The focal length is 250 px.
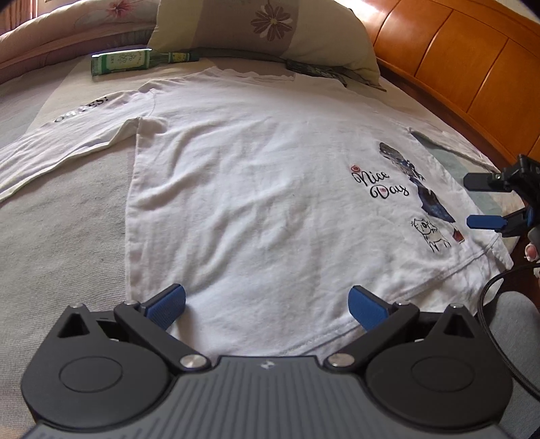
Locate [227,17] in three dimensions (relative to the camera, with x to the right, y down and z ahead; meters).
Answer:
(-0.090, -0.478, 0.418)

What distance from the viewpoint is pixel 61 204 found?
0.160 meters

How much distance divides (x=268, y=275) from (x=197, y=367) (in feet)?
0.354

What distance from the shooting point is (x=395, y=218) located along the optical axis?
0.231 m

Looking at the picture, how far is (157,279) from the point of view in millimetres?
146

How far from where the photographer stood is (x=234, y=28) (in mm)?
441

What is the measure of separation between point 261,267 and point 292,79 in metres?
0.433

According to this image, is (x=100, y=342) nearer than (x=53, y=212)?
Yes

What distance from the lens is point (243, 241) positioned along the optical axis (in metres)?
0.176

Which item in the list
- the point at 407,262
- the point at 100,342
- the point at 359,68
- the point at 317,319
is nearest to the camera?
the point at 100,342

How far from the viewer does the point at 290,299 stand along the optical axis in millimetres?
156

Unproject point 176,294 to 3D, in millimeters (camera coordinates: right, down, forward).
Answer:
(-49, 35, 125)

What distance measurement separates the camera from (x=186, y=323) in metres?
0.133

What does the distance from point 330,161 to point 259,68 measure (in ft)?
1.178

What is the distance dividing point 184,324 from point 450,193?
0.389m

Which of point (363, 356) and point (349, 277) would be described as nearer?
point (363, 356)

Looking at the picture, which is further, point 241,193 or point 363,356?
point 241,193

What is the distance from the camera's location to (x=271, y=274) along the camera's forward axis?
0.165 meters

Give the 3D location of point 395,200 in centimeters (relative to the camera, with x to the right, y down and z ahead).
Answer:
(14.0, -3.0, 25.0)

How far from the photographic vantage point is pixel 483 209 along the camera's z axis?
31.3 cm

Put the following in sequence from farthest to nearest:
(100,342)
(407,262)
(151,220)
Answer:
(407,262) → (151,220) → (100,342)

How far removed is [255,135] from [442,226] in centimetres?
24.6

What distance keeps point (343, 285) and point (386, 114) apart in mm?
435
